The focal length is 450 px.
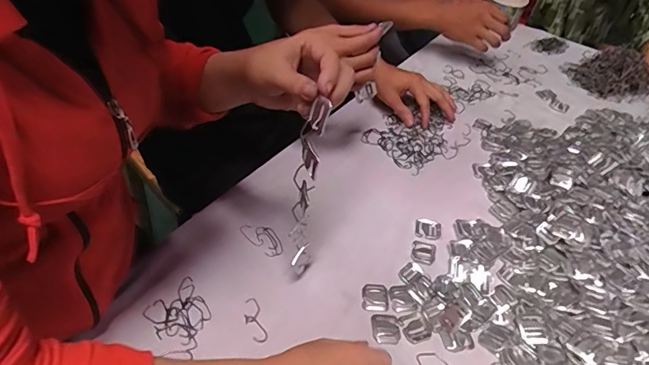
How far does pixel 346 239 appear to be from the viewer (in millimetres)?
601

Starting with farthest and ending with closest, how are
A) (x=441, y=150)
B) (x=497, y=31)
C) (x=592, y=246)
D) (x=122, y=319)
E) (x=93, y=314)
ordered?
(x=497, y=31), (x=441, y=150), (x=592, y=246), (x=122, y=319), (x=93, y=314)

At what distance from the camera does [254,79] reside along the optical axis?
1.363 ft

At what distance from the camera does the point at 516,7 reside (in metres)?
1.063

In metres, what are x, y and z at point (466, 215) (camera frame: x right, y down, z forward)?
(0.202, 0.047, 0.641)

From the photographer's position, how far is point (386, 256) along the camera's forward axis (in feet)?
1.915

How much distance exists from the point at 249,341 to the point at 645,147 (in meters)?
0.653

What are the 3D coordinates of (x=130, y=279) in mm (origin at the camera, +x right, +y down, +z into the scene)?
(-226, 113, 528)

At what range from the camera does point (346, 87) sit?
0.388 metres

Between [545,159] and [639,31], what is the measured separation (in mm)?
567

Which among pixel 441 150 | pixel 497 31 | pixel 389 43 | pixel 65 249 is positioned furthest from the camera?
pixel 389 43

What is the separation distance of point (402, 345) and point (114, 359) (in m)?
0.302

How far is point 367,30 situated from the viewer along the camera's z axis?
0.595 meters

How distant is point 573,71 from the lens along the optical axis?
972 millimetres

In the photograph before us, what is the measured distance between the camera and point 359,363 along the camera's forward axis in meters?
0.401

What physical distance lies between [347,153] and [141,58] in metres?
0.417

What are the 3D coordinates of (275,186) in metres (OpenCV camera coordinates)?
(-0.071, 0.005, 0.645)

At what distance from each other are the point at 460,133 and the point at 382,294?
372 mm

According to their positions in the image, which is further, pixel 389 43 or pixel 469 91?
pixel 389 43

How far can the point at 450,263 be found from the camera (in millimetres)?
576

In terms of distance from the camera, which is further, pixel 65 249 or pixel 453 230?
pixel 453 230

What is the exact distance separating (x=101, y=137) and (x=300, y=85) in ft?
0.517
